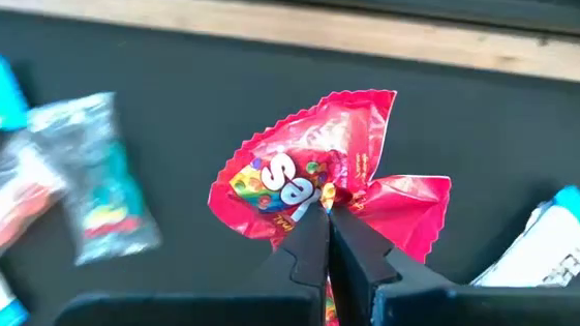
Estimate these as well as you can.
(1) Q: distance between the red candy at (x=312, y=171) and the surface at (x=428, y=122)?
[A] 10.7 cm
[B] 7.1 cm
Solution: B
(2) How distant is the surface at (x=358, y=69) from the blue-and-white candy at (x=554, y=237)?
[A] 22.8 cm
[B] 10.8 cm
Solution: B
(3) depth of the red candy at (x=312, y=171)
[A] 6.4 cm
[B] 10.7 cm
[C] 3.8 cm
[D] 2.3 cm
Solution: B
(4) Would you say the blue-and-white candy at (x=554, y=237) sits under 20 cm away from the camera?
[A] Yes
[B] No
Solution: A
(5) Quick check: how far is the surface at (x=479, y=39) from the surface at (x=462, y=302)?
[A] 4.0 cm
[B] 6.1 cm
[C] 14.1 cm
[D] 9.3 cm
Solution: C
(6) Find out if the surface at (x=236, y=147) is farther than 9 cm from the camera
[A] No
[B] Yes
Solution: B
